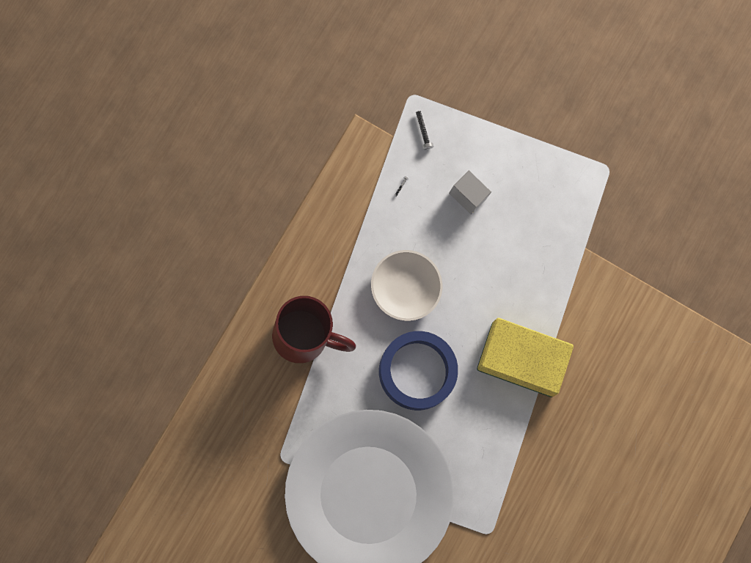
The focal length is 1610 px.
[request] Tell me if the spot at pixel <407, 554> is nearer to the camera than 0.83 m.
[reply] no
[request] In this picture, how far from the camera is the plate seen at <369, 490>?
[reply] It's about 2.08 m away.
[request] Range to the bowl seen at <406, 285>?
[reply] Looks like 2.13 m.
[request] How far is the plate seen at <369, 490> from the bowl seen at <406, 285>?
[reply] I get 0.28 m.
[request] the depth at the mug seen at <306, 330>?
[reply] Around 2.11 m.
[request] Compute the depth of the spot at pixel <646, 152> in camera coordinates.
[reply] About 3.16 m.
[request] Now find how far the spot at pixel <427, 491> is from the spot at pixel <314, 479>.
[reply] My estimate is 0.15 m.
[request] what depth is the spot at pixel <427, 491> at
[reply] Roughly 2.08 m from the viewpoint.
